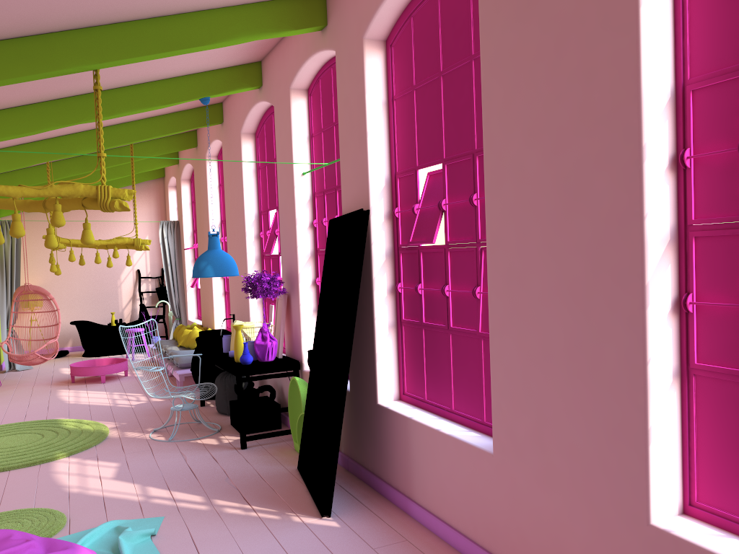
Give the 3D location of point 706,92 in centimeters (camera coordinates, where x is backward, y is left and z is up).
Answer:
(-255, -135, 77)

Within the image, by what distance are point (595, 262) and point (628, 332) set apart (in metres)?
0.35

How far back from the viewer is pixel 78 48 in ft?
15.3

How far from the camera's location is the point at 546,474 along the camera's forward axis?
3.24 m

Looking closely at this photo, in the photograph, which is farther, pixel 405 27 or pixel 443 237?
pixel 443 237

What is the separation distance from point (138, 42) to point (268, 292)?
267 cm

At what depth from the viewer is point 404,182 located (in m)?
4.85

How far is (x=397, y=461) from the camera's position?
4.75 m

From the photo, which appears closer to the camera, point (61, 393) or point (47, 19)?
point (47, 19)

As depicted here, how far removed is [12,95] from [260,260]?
3.50 m

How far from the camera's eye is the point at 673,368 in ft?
8.86

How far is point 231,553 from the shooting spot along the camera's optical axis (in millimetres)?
4086

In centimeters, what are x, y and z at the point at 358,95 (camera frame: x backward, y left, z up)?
(-500, 9, 148)

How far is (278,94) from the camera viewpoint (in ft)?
22.3

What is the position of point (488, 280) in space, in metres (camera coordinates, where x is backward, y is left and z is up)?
(-3.59, -0.67, 0.02)

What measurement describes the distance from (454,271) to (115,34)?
3.07 meters

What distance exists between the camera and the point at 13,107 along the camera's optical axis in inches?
247

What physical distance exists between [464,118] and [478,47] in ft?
1.42

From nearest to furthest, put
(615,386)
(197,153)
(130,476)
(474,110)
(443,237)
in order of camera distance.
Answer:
(615,386), (474,110), (130,476), (197,153), (443,237)

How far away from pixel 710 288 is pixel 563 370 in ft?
2.54

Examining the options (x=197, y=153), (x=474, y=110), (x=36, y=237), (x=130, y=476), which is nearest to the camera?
(x=474, y=110)

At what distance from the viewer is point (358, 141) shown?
5.05 m
